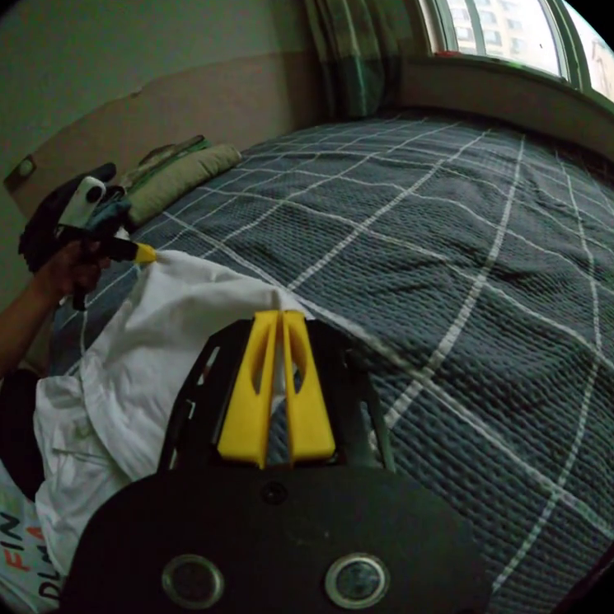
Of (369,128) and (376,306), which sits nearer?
(376,306)

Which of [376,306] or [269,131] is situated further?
[269,131]

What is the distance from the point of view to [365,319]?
0.966 feet

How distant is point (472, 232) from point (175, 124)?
5.660 feet

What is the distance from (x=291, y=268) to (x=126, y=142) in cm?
154.1

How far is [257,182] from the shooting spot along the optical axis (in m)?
0.755

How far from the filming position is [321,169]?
2.329 ft

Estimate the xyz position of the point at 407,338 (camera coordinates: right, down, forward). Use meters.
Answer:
(0.123, 0.037, 0.265)

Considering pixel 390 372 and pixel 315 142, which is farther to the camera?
pixel 315 142

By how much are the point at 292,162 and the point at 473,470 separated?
3.403 feet

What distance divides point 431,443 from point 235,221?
60.4cm

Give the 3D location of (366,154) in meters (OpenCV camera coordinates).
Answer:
(0.229, -0.568, 0.749)

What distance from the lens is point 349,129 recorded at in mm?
1194

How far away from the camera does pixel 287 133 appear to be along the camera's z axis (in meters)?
1.613

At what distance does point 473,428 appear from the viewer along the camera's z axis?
18.6 centimetres

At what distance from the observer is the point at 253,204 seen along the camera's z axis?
0.605 meters

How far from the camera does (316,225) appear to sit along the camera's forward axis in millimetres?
465

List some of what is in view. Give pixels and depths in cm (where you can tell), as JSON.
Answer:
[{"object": "white grid", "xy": [487, 261], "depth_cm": 32.2}, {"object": "shirt", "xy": [139, 353]}]
